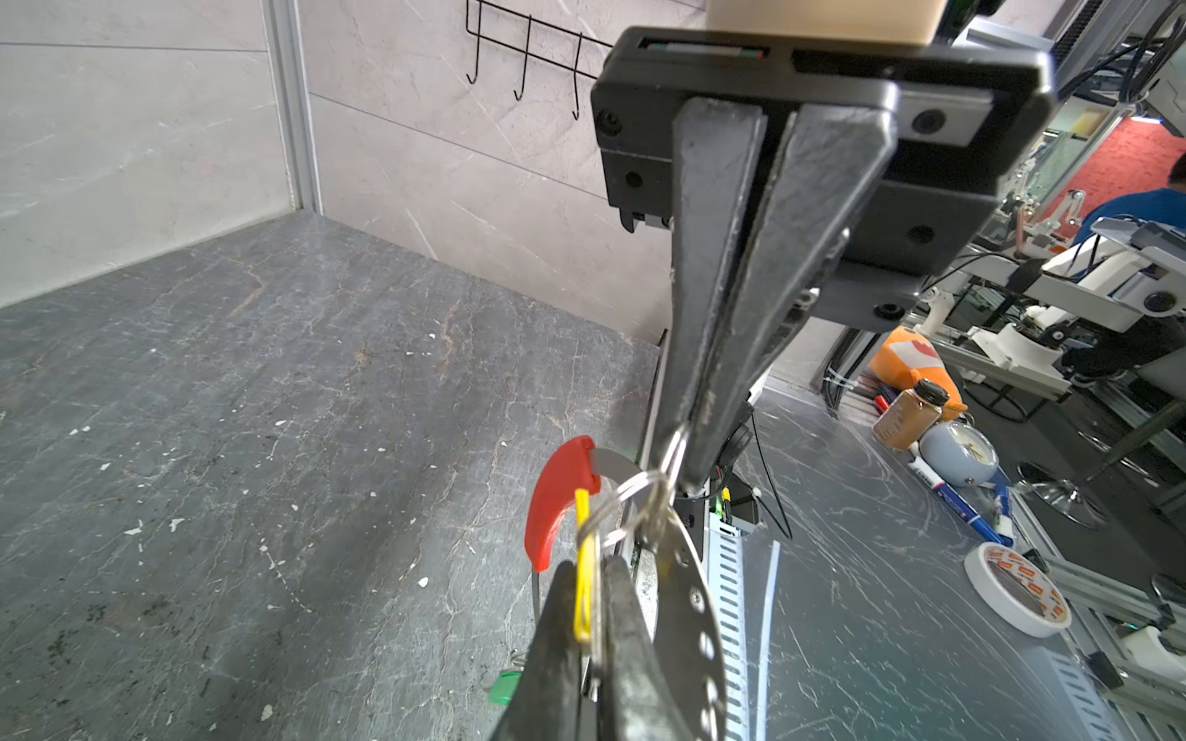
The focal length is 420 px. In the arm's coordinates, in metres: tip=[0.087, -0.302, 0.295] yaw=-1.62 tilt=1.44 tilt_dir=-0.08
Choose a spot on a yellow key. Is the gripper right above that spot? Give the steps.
Yellow key: pixel (582, 596)
Where the gripper would land: (588, 591)
Error right in the image ~ -0.005 m
Error up in the image ~ -0.010 m
Image right, in the arm's axes = (cos(yaw), sin(yaw)) = (cos(-1.62), sin(-1.62)) = (-0.049, -0.999)
Image up, in the arm's axes = (-sin(yaw), cos(yaw)) = (0.999, -0.049)
Move = error right * image right + error up * image up = -0.005 * (-0.049, -0.999) + (-0.010) * (0.999, -0.049) = (-0.010, 0.005) m
Target = tip + move = (0.087, -0.302) + (-0.010, 0.005) = (0.077, -0.297) m
Distance to move = sqrt((-0.010)**2 + 0.005**2) = 0.011 m
Lined up (within 0.02 m)? 0.011 < 0.02, so yes
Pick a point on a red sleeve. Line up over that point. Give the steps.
Red sleeve: pixel (555, 507)
Where the gripper would land: (588, 591)
Error right in the image ~ -0.005 m
Error up in the image ~ 0.042 m
Image right, in the arm's axes = (cos(yaw), sin(yaw)) = (cos(-1.62), sin(-1.62)) = (-0.049, -0.999)
Image up, in the arm's axes = (-sin(yaw), cos(yaw)) = (0.999, -0.049)
Move = error right * image right + error up * image up = -0.005 * (-0.049, -0.999) + 0.042 * (0.999, -0.049) = (0.042, 0.003) m
Target = tip + move = (0.087, -0.302) + (0.042, 0.003) = (0.129, -0.299) m
Distance to move = sqrt(0.042**2 + 0.003**2) = 0.042 m
Lined up before moving (within 0.02 m)? 0.042 >= 0.02, so no
